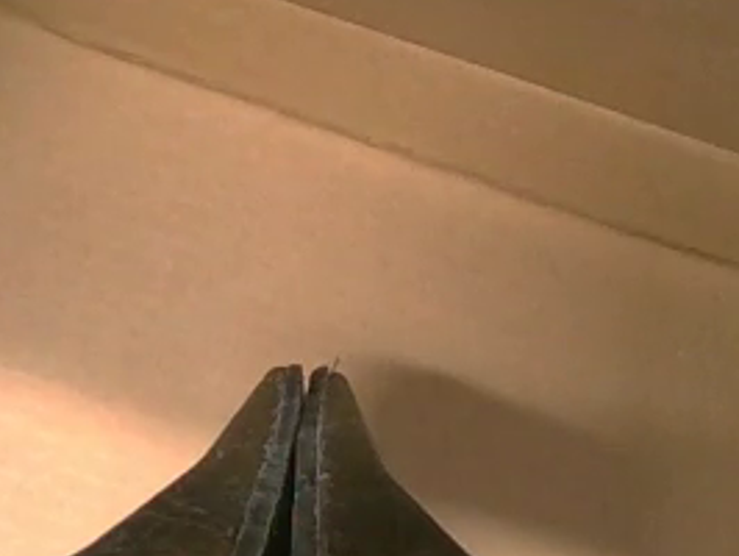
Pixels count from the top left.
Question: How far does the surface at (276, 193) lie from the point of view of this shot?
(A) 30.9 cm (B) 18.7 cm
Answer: (B) 18.7 cm

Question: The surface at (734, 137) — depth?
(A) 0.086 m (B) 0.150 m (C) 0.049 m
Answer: (B) 0.150 m

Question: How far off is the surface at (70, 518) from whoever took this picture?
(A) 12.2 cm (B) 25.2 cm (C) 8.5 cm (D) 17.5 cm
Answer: (D) 17.5 cm

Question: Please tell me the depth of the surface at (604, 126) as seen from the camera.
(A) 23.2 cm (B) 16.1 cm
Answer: (B) 16.1 cm

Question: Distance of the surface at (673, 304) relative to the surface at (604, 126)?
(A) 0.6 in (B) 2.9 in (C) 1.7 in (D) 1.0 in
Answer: (C) 1.7 in

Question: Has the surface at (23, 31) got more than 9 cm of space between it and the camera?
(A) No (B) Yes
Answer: (B) Yes

